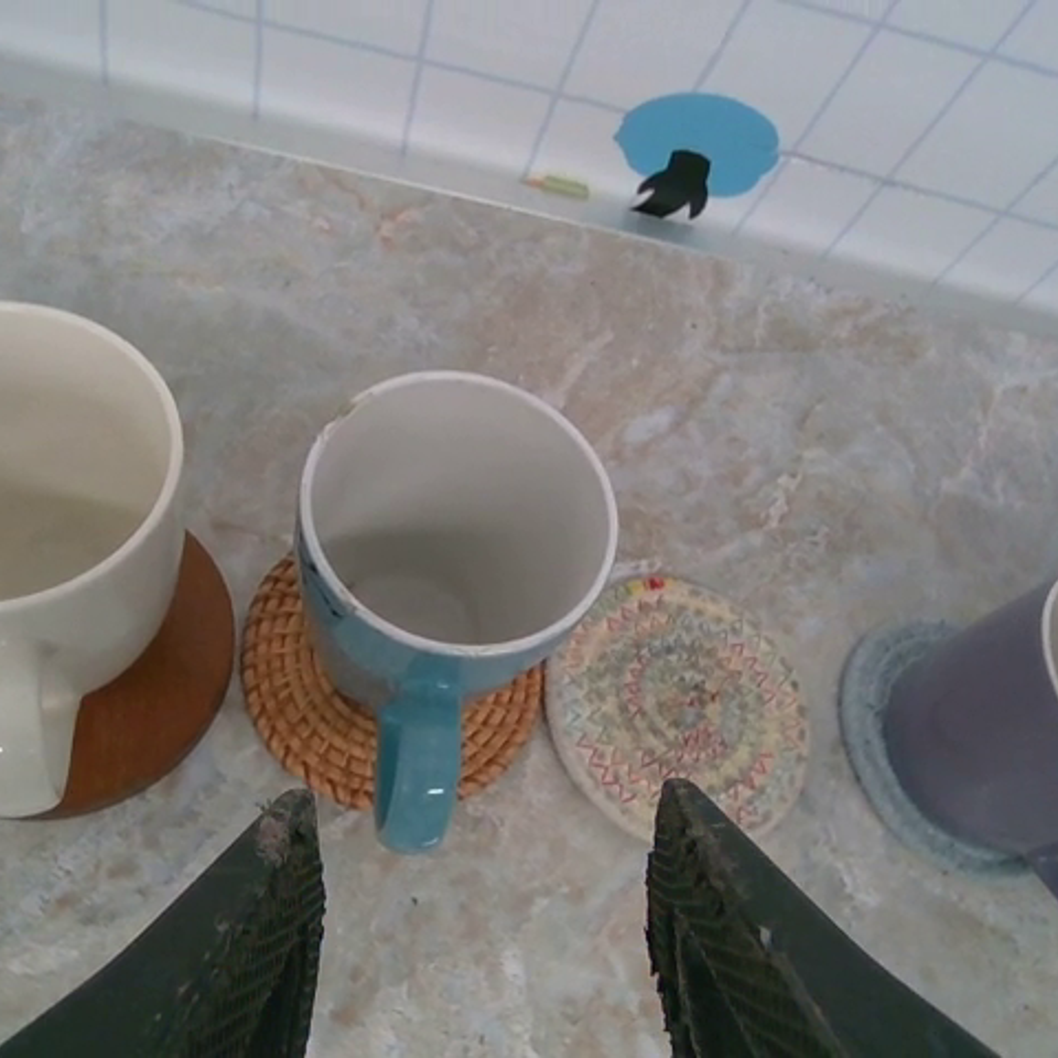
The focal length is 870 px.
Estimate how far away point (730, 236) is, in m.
0.511
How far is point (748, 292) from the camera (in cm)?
46.0
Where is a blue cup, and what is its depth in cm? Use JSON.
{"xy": [457, 530], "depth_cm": 28.6}
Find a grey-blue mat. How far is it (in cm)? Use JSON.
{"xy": [869, 710], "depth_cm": 34.7}
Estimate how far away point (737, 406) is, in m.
0.417
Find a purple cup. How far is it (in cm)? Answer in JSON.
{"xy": [1041, 706], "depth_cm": 26.7}
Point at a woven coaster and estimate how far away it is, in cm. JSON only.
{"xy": [677, 702], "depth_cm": 32.5}
